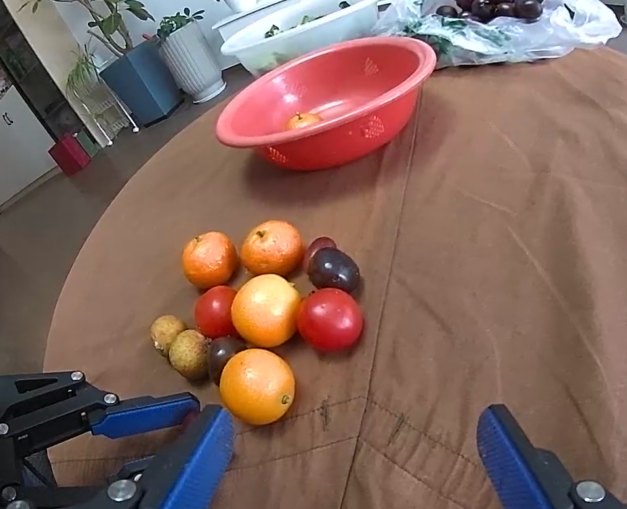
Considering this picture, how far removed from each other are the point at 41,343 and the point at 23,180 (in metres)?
2.909

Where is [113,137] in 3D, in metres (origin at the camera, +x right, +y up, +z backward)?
(-1.568, 0.952, -2.791)

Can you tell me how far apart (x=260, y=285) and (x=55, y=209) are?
2.864m

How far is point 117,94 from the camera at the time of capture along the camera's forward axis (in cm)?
234.2

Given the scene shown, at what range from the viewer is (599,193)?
0.663 ft

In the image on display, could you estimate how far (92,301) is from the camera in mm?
351

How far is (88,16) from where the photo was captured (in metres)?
2.192

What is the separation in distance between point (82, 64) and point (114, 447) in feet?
9.615

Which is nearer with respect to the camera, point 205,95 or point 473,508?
point 473,508

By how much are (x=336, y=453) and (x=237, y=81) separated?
8.196 ft

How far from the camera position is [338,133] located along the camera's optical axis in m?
0.272

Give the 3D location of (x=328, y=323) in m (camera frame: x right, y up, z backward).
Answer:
(0.007, -0.033, -0.190)

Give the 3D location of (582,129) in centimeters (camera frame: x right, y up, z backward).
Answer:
(20.1, 10.4, -24.8)

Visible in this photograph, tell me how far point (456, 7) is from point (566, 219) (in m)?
0.369

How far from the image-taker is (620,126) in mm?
235

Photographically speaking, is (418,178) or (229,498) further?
(418,178)

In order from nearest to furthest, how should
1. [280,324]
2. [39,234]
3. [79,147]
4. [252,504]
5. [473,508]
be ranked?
1. [473,508]
2. [252,504]
3. [280,324]
4. [39,234]
5. [79,147]

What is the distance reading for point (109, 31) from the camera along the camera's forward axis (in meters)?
2.010

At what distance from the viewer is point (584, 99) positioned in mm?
274

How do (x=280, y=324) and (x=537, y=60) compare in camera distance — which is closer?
(x=280, y=324)

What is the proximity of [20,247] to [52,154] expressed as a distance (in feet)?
2.643

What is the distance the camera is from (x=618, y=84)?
27.3 centimetres

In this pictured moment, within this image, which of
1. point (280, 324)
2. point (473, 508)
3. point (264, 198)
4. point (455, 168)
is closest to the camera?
point (473, 508)
